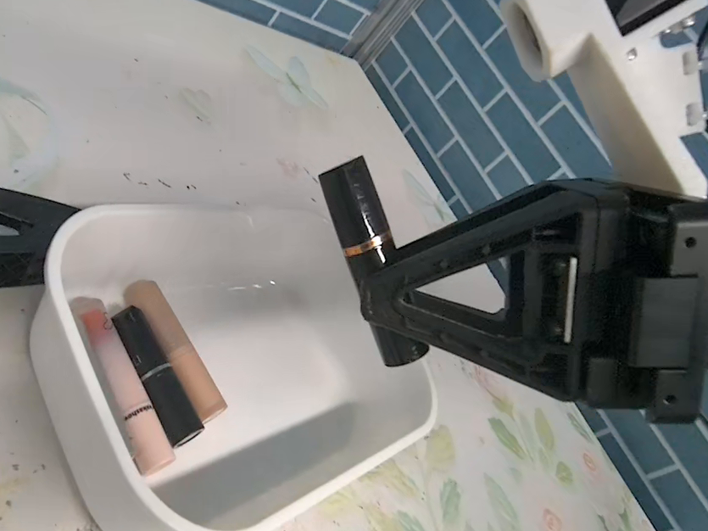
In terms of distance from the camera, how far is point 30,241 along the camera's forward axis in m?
0.269

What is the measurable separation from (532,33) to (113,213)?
7.49 inches

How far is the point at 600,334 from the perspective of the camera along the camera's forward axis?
0.198m

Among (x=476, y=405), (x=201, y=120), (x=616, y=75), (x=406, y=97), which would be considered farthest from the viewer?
(x=406, y=97)

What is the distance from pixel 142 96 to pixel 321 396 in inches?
10.55

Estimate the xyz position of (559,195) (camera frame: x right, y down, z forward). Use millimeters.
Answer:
(66, -21, 206)

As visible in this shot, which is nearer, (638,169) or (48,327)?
(638,169)

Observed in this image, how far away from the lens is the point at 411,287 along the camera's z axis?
0.706ft

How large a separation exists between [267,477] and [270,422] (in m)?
0.035

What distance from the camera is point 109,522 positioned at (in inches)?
9.00

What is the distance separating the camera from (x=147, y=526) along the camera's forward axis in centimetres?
21.0

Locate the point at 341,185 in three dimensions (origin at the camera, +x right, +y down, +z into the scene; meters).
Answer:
(-0.006, -0.026, 0.213)

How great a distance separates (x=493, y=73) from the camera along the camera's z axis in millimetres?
809

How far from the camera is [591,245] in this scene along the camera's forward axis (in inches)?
7.73

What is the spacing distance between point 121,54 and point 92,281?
0.816 feet

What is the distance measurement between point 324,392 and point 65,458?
0.636ft

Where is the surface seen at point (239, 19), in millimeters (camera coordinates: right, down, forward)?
(-137, -262, 662)

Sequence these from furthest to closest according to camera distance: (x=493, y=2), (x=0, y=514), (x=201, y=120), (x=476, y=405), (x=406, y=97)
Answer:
1. (x=406, y=97)
2. (x=493, y=2)
3. (x=476, y=405)
4. (x=201, y=120)
5. (x=0, y=514)

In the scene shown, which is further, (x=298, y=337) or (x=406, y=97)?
(x=406, y=97)

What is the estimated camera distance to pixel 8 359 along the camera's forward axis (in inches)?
10.06

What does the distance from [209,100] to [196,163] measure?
0.093 metres

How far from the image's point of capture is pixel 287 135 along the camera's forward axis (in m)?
0.589

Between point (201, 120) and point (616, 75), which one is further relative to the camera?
point (201, 120)
